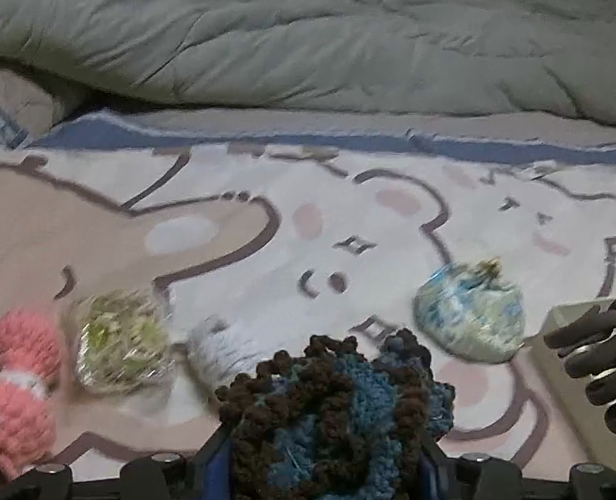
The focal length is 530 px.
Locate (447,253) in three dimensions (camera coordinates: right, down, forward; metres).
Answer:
(0.131, 0.002, 0.484)

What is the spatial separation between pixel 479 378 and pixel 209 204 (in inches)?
11.36

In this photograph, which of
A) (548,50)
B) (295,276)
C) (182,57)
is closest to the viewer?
(295,276)

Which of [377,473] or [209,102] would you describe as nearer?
[377,473]

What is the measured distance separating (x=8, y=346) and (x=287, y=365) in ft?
0.774

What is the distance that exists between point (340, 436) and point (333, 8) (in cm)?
82.7

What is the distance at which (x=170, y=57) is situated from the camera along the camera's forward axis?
65.4 centimetres

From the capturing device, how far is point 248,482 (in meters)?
0.120

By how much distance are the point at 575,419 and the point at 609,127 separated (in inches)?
30.56

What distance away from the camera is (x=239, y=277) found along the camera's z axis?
42.7 cm

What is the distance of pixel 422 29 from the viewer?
31.84 inches

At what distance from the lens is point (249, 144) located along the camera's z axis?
1.849ft

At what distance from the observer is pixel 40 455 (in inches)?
10.28

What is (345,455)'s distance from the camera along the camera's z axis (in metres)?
0.123

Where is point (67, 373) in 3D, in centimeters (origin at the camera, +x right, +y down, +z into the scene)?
(-16.8, 8.2, 33.1)

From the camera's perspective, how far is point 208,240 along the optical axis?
45.5 cm

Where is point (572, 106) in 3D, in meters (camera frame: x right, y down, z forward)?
(0.488, -0.281, 0.874)

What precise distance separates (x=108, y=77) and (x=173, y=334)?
421 millimetres

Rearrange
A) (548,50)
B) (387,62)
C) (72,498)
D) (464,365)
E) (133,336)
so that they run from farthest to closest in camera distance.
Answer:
(548,50) → (387,62) → (464,365) → (133,336) → (72,498)

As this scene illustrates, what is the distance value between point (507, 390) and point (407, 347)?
25.9cm

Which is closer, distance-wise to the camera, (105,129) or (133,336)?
(133,336)

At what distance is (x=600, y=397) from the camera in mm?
200

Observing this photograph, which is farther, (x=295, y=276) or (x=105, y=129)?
(x=105, y=129)
